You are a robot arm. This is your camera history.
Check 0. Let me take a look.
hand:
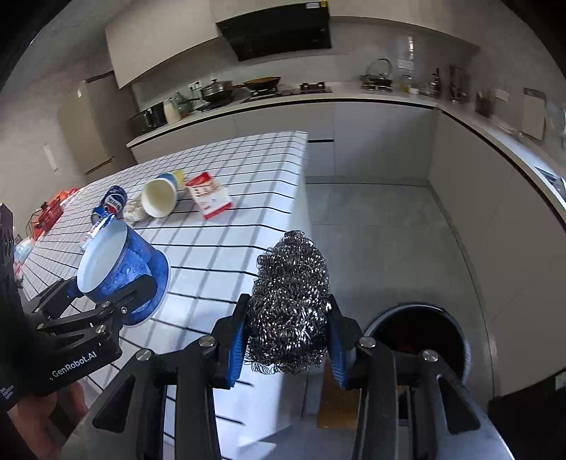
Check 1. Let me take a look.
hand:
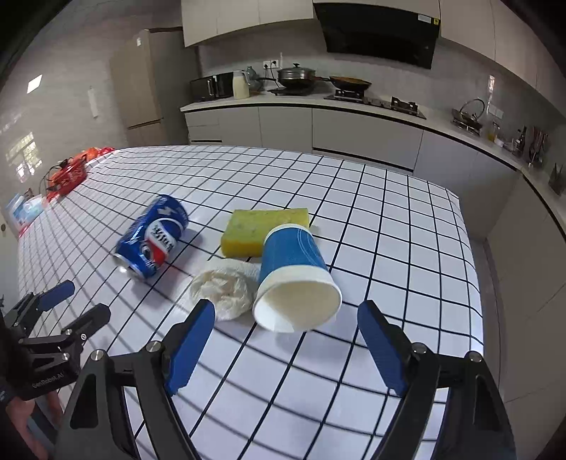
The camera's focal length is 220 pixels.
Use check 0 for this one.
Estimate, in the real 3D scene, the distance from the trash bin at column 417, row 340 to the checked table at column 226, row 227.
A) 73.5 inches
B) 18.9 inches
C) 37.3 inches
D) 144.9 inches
B
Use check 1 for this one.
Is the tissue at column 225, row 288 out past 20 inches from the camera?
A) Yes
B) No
B
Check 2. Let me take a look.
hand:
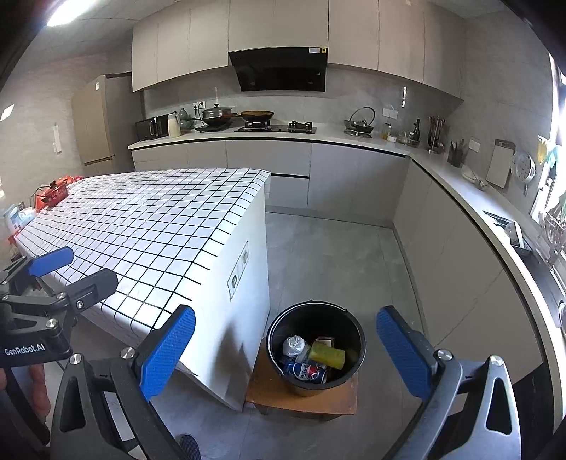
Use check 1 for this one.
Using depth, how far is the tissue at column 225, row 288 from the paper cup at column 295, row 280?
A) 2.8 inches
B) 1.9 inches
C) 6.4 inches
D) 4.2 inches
A
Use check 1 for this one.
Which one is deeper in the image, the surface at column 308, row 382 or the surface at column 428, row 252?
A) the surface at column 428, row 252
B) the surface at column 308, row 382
A
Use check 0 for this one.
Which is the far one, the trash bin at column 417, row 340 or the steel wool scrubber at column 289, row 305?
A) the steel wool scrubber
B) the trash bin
B
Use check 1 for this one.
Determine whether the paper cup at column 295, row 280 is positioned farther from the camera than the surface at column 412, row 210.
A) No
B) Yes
A
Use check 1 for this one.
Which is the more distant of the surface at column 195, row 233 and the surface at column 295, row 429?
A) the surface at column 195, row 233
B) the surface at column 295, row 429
A
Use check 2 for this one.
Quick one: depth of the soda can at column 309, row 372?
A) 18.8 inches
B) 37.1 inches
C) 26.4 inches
A
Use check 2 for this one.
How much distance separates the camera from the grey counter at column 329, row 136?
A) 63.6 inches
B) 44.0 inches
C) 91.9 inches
A
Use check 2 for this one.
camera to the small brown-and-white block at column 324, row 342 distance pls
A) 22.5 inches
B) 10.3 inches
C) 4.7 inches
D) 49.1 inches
A
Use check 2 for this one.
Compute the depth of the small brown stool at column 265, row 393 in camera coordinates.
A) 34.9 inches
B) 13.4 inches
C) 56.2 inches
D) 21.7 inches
D
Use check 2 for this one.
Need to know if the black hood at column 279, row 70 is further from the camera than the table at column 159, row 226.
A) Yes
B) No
A
